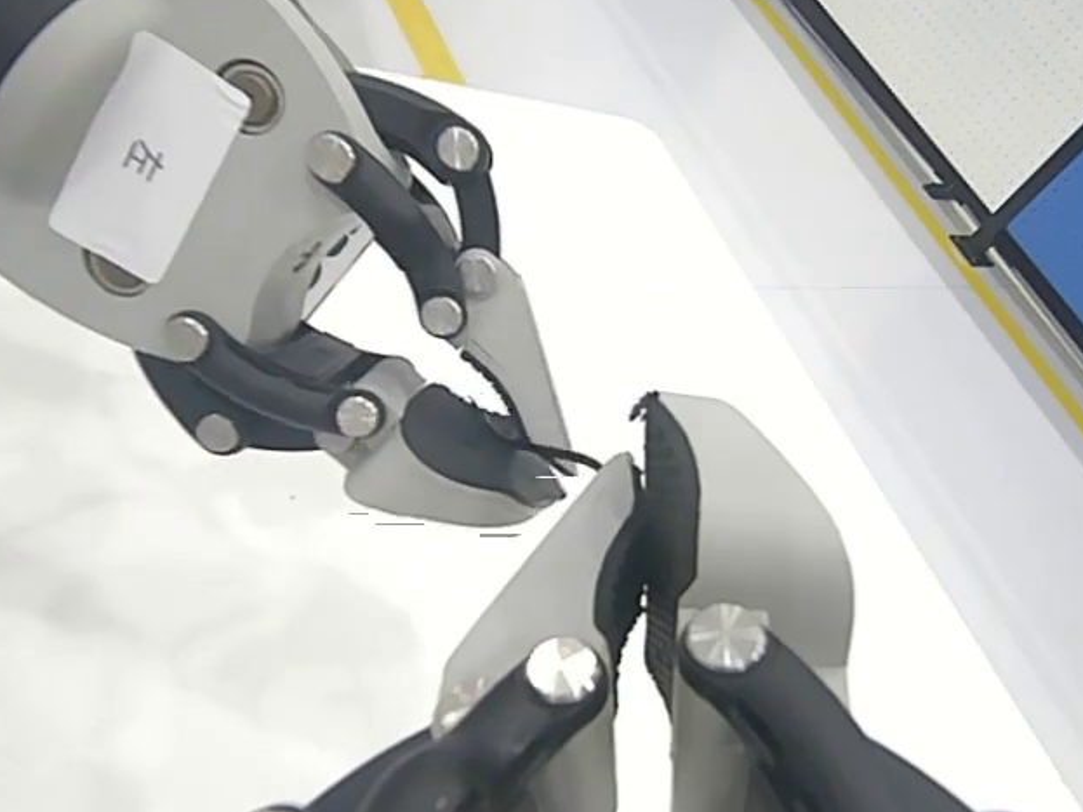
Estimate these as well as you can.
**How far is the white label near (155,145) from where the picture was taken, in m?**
0.138 meters.

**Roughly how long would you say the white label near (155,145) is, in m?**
0.039 meters.

